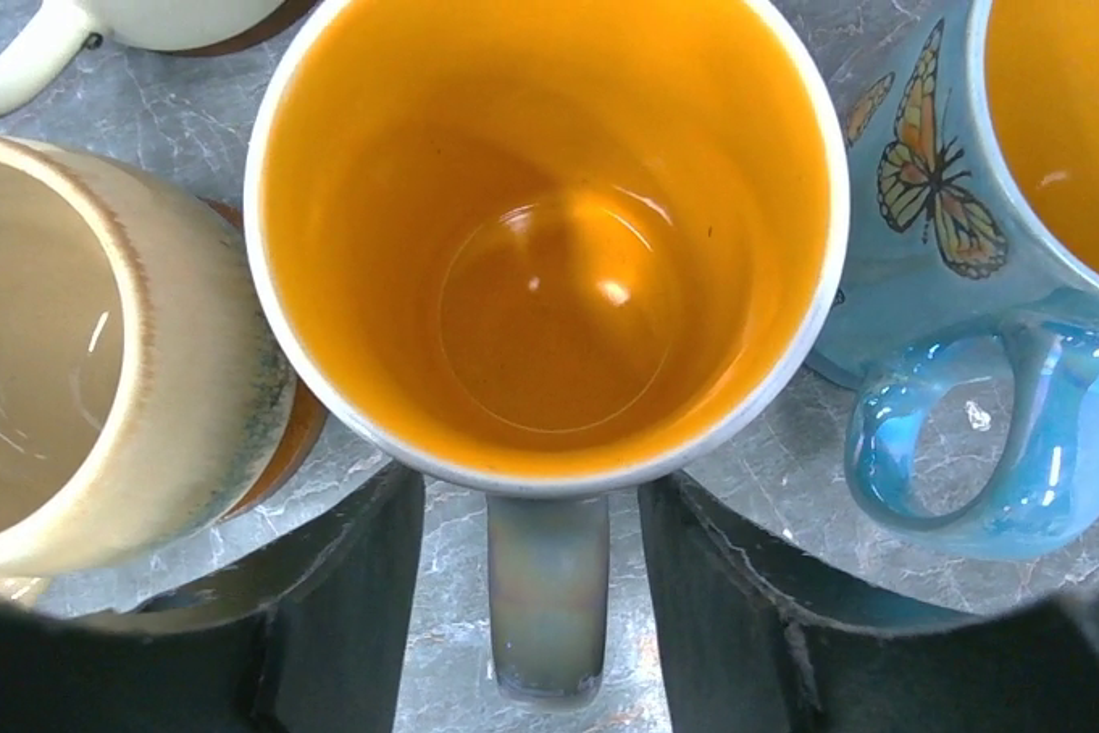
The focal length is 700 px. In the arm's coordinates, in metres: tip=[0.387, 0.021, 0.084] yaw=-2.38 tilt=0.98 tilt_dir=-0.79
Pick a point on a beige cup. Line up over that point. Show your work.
Beige cup: at (76, 383)
Where the gripper would land: (529, 467)
Gap right in the picture ≈ -0.139 m
Gap up in the picture ≈ 0.024 m
Picture right, in the arm's axes = (cos(yaw), sin(yaw)) = (cos(-2.38), sin(-2.38)) = (-0.724, -0.690)
Picture up, in the arm's axes = (-sin(yaw), cos(yaw)) = (0.690, -0.724)
Move = gap right · picture right + gap up · picture up = -0.139 · (-0.724, -0.690) + 0.024 · (0.690, -0.724) = (0.117, 0.079) m
Goal = tip + move = (0.387, 0.021) + (0.117, 0.079) = (0.504, 0.100) m
Distance to move = √(0.117² + 0.079²) = 0.141 m
Lined up before moving (within 0.02 m)? 0.141 ≥ 0.02, so no
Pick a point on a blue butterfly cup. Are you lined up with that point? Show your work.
Blue butterfly cup: at (970, 299)
Where the gripper would land: (529, 467)
Gap right in the picture ≈ 0.083 m
Gap up in the picture ≈ 0.031 m
Picture right, in the arm's axes = (cos(yaw), sin(yaw)) = (cos(-2.38), sin(-2.38)) = (-0.724, -0.690)
Picture up, in the arm's axes = (-sin(yaw), cos(yaw)) = (0.690, -0.724)
Move = gap right · picture right + gap up · picture up = 0.083 · (-0.724, -0.690) + 0.031 · (0.690, -0.724) = (-0.039, -0.080) m
Goal = tip + move = (0.387, 0.021) + (-0.039, -0.080) = (0.348, -0.059) m
Distance to move = √((-0.039)² + (-0.080)²) = 0.089 m
Lined up (within 0.02 m)? 0.089 ≥ 0.02, so no
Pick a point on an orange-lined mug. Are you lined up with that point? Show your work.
Orange-lined mug: at (547, 189)
Where the gripper would land: (529, 467)
Gap right in the picture ≈ 0.004 m
Gap up in the picture ≈ 0.067 m
Picture right, in the arm's axes = (cos(yaw), sin(yaw)) = (cos(-2.38), sin(-2.38)) = (-0.724, -0.690)
Picture up, in the arm's axes = (-sin(yaw), cos(yaw)) = (0.690, -0.724)
Move = gap right · picture right + gap up · picture up = 0.004 · (-0.724, -0.690) + 0.067 · (0.690, -0.724) = (0.043, -0.051) m
Goal = tip + move = (0.387, 0.021) + (0.043, -0.051) = (0.430, -0.030) m
Distance to move = √(0.043² + (-0.051)²) = 0.067 m
Lined up (within 0.02 m)? 0.067 ≥ 0.02, so no
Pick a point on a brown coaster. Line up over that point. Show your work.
Brown coaster: at (247, 39)
Where the gripper would land: (529, 467)
Gap right in the picture ≈ -0.097 m
Gap up in the picture ≈ 0.141 m
Picture right, in the arm's axes = (cos(yaw), sin(yaw)) = (cos(-2.38), sin(-2.38)) = (-0.724, -0.690)
Picture up, in the arm's axes = (-sin(yaw), cos(yaw)) = (0.690, -0.724)
Move = gap right · picture right + gap up · picture up = -0.097 · (-0.724, -0.690) + 0.141 · (0.690, -0.724) = (0.168, -0.035) m
Goal = tip + move = (0.387, 0.021) + (0.168, -0.035) = (0.555, -0.014) m
Distance to move = √(0.168² + (-0.035)²) = 0.172 m
Lined up before moving (within 0.02 m)? 0.172 ≥ 0.02, so no
